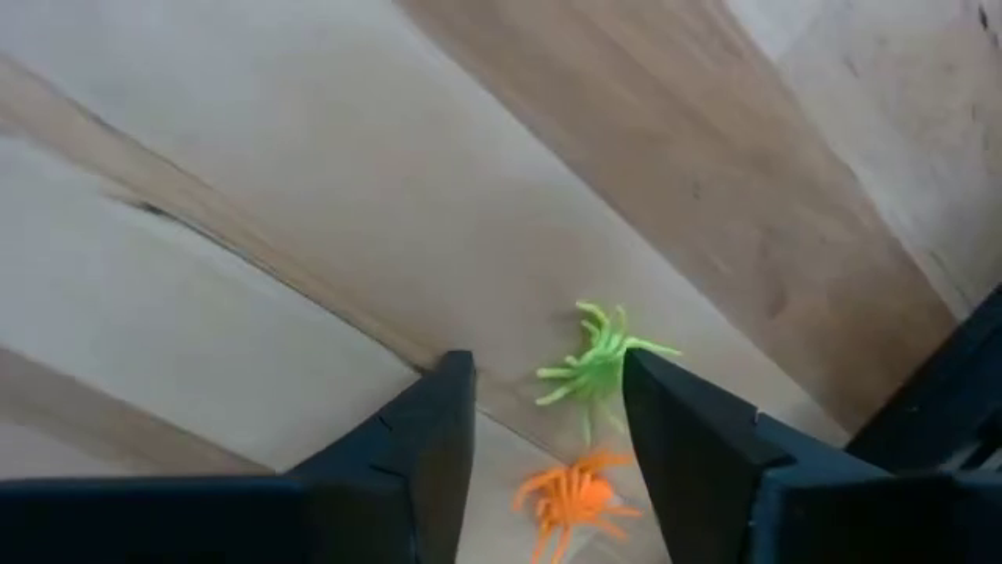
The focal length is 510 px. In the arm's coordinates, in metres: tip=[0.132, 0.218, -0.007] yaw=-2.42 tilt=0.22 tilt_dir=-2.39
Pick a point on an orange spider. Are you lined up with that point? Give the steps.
Orange spider: pixel (572, 494)
Going straight down, the gripper lands at: (554, 358)
Error right in the image: about 0.006 m
Error up in the image: about -0.039 m
Image right, in the arm's axes = (cos(yaw), sin(yaw)) = (cos(-2.42), sin(-2.42)) = (-0.751, -0.661)
Image up, in the arm's axes = (-sin(yaw), cos(yaw)) = (0.661, -0.751)
Move = error right * image right + error up * image up = 0.006 * (-0.751, -0.661) + (-0.039) * (0.661, -0.751) = (-0.030, 0.025) m
Goal = tip + move = (0.132, 0.218) + (-0.030, 0.025) = (0.102, 0.243) m
Distance to move = sqrt((-0.030)^2 + 0.025^2) = 0.039 m
Lined up (within 0.02 m)? 0.039 >= 0.02, so no
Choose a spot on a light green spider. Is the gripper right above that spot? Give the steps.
Light green spider: pixel (600, 364)
Going straight down, the gripper lands at: (554, 358)
Error right in the image: about 0.011 m
Error up in the image: about -0.003 m
Image right, in the arm's axes = (cos(yaw), sin(yaw)) = (cos(-2.42), sin(-2.42)) = (-0.751, -0.661)
Image up, in the arm's axes = (-sin(yaw), cos(yaw)) = (0.661, -0.751)
Move = error right * image right + error up * image up = 0.011 * (-0.751, -0.661) + (-0.003) * (0.661, -0.751) = (-0.010, -0.005) m
Goal = tip + move = (0.132, 0.218) + (-0.010, -0.005) = (0.122, 0.213) m
Distance to move = sqrt((-0.010)^2 + (-0.005)^2) = 0.011 m
Lined up (within 0.02 m)? 0.011 < 0.02, so yes
